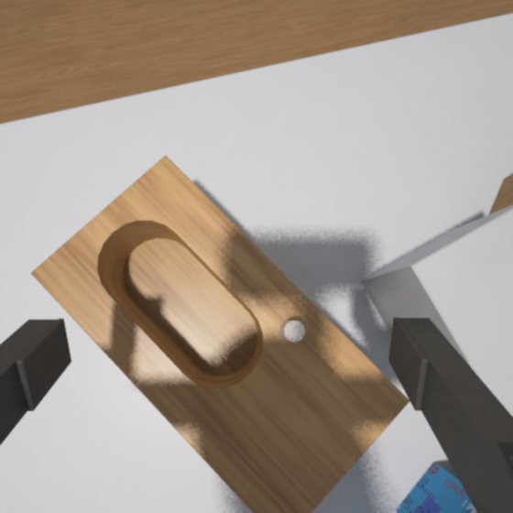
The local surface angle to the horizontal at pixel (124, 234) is 90 deg.
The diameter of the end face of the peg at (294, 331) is 0.9 centimetres.
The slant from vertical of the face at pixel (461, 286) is 90 deg.
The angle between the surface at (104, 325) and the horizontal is 0 deg.
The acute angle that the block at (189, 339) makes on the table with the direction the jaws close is 46 deg.
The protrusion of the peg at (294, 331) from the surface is 1.8 centimetres.
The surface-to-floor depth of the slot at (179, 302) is 4.4 centimetres.
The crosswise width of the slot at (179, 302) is 4.3 centimetres.
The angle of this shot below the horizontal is 80 deg.
